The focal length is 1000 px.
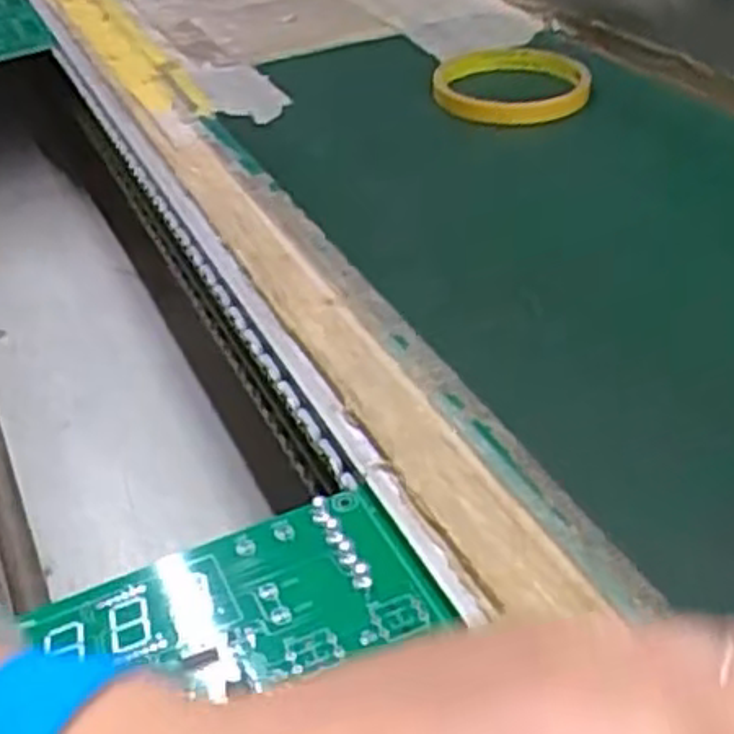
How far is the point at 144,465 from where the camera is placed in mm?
519

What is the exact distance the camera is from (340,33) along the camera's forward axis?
65.2 centimetres

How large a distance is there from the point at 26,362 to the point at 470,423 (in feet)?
1.143

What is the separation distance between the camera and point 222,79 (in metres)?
0.609

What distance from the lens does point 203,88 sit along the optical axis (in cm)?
59.3

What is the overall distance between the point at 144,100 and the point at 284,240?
8.68 inches

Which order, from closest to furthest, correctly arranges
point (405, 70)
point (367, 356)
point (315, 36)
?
1. point (367, 356)
2. point (405, 70)
3. point (315, 36)

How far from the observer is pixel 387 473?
1.032 ft

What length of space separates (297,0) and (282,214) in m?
0.339

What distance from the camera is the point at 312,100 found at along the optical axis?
1.836ft

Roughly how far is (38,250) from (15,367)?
140 mm

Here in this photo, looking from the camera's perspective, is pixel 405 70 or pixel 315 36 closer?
pixel 405 70

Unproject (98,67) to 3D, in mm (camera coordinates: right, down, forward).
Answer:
(-169, -189, 632)

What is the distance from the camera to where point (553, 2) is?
62.0 cm

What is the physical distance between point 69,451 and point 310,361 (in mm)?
221

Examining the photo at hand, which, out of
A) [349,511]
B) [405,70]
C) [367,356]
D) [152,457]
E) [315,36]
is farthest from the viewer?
[315,36]

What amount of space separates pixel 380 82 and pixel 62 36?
11.05 inches

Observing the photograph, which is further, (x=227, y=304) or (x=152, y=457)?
(x=152, y=457)

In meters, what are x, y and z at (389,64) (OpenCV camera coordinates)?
(0.013, -0.183, 0.610)

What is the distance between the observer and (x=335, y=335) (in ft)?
1.212

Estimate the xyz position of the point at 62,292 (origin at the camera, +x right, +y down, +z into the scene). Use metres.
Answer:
(-0.197, -0.048, 0.644)

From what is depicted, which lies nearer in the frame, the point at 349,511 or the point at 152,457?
the point at 349,511

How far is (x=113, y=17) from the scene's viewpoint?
0.701 meters
